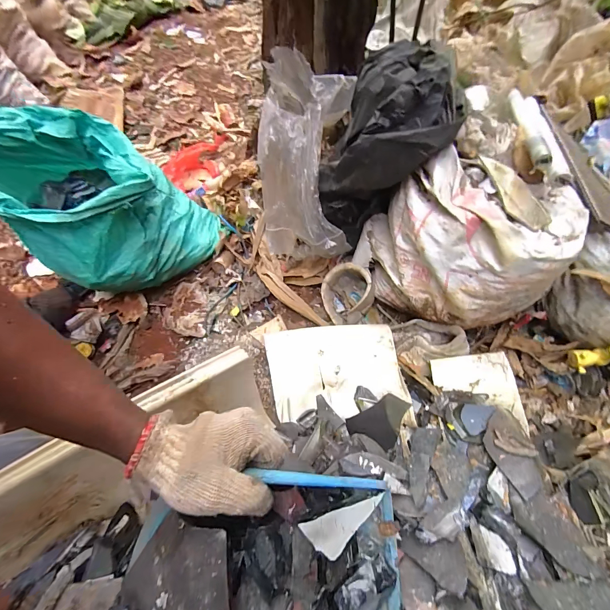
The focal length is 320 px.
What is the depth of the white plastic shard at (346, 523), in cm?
25.7
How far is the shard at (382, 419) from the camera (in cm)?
56.8
